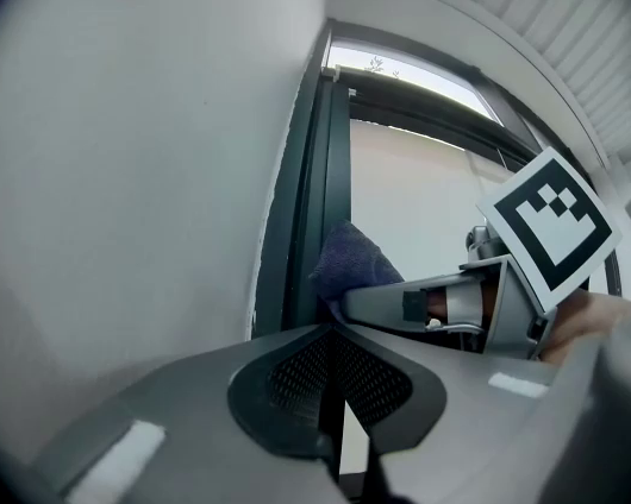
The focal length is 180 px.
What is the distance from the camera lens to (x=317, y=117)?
0.252 metres

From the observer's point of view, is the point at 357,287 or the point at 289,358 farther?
the point at 357,287

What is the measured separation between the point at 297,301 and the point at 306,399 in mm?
97

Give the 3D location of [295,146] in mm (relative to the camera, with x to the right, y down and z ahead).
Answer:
(-28, -142, 221)

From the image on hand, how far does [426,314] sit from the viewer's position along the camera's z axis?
9.4cm

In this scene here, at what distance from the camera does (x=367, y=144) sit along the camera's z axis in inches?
13.84

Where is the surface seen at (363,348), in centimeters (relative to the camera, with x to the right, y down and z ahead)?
(2.3, 4.8, 8.0)

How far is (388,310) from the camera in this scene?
4.46 inches

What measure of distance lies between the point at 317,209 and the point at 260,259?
0.085 metres

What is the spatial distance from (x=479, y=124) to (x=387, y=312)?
559mm

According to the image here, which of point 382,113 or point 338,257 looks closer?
point 338,257

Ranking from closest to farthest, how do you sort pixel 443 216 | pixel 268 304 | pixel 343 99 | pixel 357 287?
1. pixel 357 287
2. pixel 268 304
3. pixel 343 99
4. pixel 443 216

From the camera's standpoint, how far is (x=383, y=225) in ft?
0.996

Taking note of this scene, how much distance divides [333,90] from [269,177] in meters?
0.253

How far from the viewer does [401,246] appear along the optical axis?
0.295 metres

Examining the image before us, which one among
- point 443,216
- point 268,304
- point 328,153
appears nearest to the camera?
point 268,304

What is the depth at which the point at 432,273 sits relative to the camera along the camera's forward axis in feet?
0.934

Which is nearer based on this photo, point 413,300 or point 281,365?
point 281,365

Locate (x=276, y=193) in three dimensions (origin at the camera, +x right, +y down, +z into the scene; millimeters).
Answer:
(-46, -69, 202)

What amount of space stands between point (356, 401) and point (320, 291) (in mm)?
87

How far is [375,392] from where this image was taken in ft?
0.233

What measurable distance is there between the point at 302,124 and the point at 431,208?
292 millimetres

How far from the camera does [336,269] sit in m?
0.145
